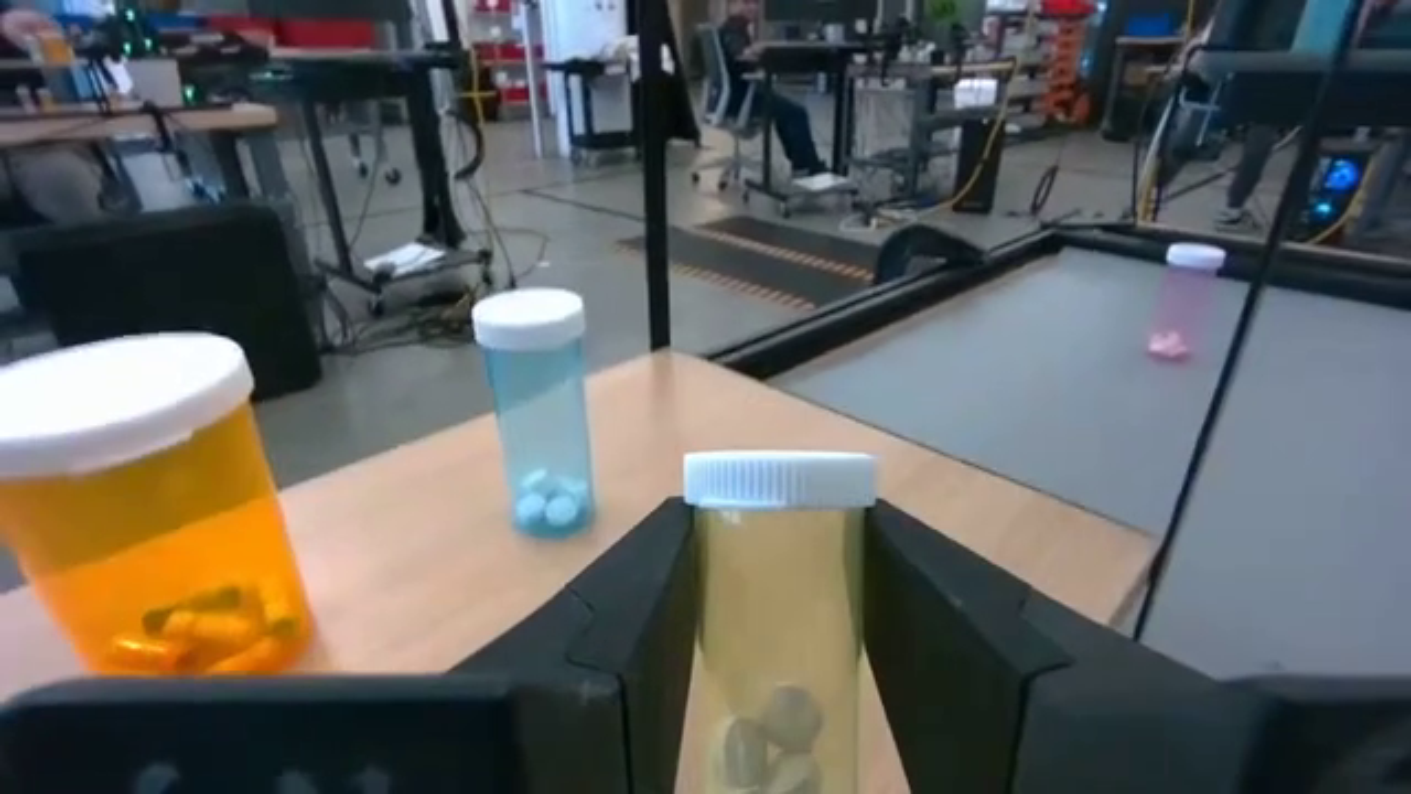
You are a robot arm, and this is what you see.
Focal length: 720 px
Q: If the camera can't move and both are equally far away, which of the blue bottle located at <525, 320> or the white cap located at <737, 481> would need a more wide-angle setting to fill the picture?
A: the blue bottle
Q: To keep the white cap located at <737, 481> from colliding with the blue bottle located at <525, 320>, which sideways direction in the image should it not be moved, left or right?
A: left
Q: Reading the photo row by row from the bottom, which of the pale yellow bottle located at <781, 503> or the blue bottle located at <525, 320> would you reach first?
A: the pale yellow bottle
Q: If each object's y is its pixel distance from the top edge of the image, which is farther from zero, the white cap located at <737, 481> or the blue bottle located at <525, 320>?
A: the white cap
Q: If the white cap located at <737, 481> and the blue bottle located at <525, 320> were packed into a tray keeping their left-to-right order from the photo, which end would the blue bottle located at <525, 320> go in, right or left?
A: left
Q: Would the white cap located at <737, 481> need a longer hook than the blue bottle located at <525, 320> to pull it in to the camera?
A: no
